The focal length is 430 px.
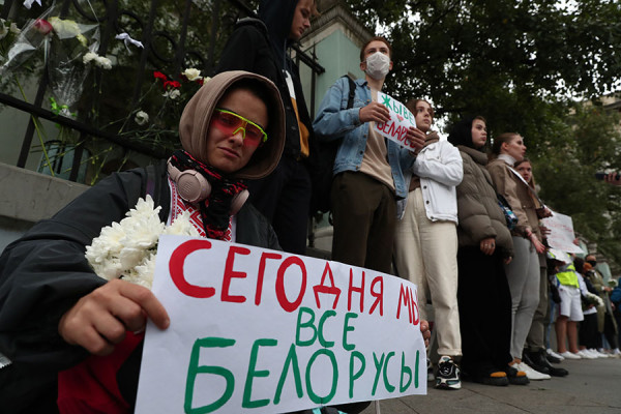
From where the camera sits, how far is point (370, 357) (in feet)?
4.44

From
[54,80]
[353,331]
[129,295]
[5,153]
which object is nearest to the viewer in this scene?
[129,295]

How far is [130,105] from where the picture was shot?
10.1 feet

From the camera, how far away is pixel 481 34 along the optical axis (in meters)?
8.31

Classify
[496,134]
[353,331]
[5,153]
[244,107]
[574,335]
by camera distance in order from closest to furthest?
[353,331]
[244,107]
[5,153]
[574,335]
[496,134]

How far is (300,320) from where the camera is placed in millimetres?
1139

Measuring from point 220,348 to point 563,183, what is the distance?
21.7 metres

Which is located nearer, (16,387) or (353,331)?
(16,387)

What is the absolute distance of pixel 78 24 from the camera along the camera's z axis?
2.73 m

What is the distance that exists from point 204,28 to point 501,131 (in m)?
6.86

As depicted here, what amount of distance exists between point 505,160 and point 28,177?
13.8 ft

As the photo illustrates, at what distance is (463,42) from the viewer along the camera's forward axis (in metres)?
8.49

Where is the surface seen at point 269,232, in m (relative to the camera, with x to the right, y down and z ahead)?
(-0.16, 0.10, 1.70)

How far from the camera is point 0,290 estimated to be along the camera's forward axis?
0.88m

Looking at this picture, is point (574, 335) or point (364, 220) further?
point (574, 335)

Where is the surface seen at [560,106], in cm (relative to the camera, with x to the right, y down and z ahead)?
(600, -242, 1026)

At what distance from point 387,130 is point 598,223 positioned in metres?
19.5

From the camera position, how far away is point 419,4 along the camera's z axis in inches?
363

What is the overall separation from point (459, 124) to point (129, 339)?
4079mm

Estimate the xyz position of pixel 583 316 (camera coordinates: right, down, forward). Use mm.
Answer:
(5308, 2125, 8312)

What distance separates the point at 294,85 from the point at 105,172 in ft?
5.02

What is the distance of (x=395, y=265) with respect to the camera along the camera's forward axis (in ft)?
11.5

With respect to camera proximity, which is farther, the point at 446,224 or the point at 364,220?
the point at 446,224
